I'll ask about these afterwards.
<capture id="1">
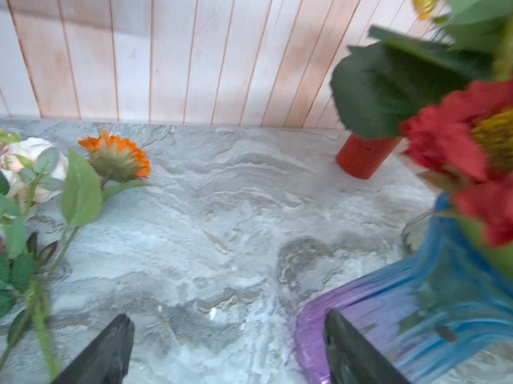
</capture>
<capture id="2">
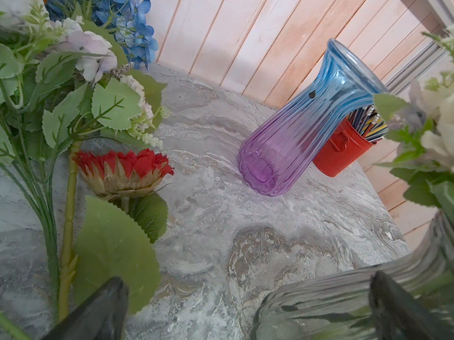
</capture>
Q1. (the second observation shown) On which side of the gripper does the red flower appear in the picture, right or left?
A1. left

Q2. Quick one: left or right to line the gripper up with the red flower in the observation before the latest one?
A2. right

